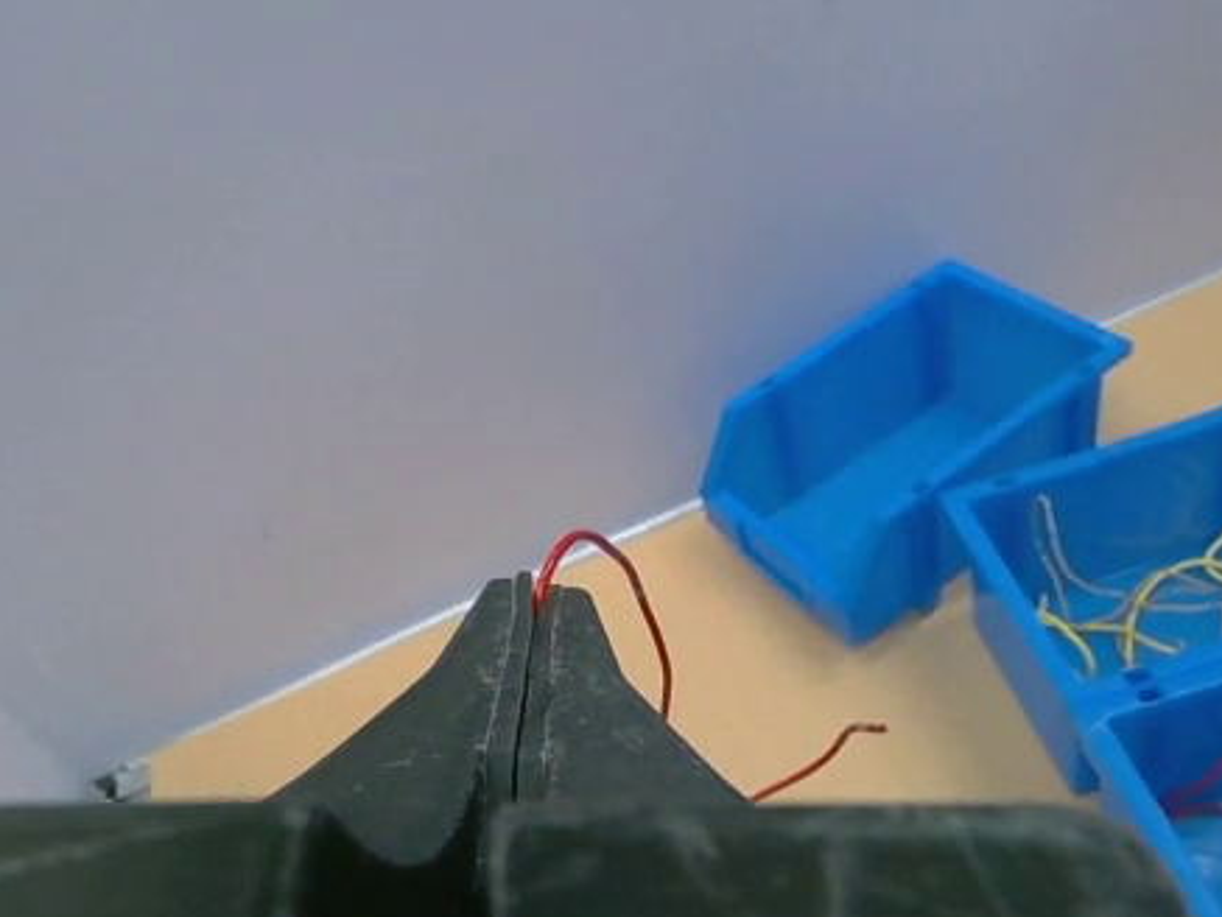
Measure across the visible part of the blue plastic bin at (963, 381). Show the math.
True size ≈ 24.8 cm
Opposite edges: (767, 570), (1031, 296)
Size in the image = √((1031 − 767)² + (570 − 296)²) = 380 px
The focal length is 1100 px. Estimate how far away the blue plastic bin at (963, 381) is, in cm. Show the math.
Distance = focal length × true size / size in the image = 1100 × 24.8 / 380 = 71.8 cm
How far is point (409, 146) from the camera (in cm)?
58.7
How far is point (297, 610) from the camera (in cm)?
75.9
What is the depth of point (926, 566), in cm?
66.7
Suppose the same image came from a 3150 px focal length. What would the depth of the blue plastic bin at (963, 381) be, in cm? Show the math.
Distance = focal length × true size / size in the image = 3150 × 24.8 / 380 = 205.6 cm
